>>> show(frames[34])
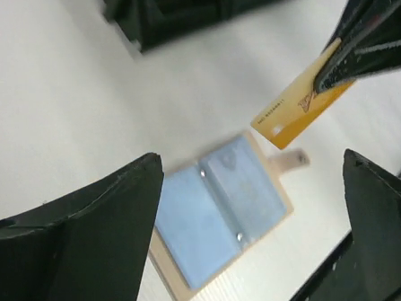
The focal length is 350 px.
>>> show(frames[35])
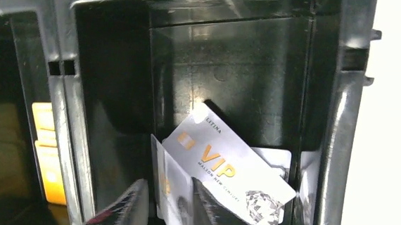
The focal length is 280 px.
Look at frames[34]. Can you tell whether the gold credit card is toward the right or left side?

right

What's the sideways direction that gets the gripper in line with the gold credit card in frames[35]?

left

